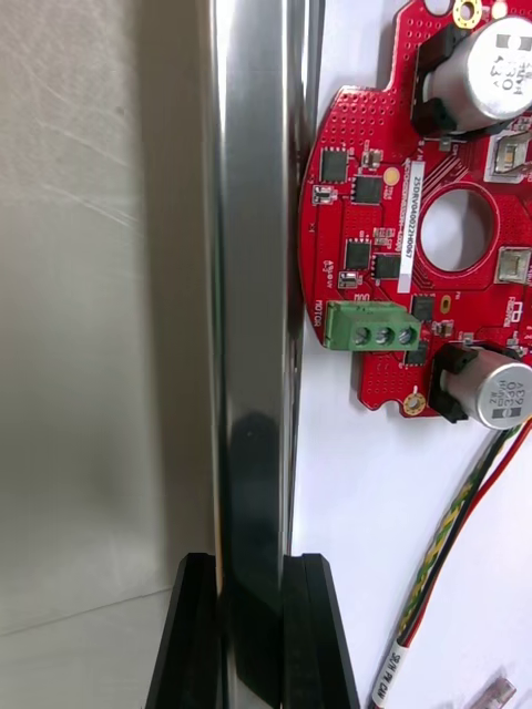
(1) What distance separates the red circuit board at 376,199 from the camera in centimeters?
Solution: 9.9
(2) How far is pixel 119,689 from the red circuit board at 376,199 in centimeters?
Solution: 13.7
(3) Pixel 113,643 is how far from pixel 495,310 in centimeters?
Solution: 12.8
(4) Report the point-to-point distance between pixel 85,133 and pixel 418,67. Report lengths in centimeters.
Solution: 7.0
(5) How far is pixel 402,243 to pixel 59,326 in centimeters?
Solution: 7.8
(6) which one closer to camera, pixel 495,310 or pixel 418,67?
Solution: pixel 418,67
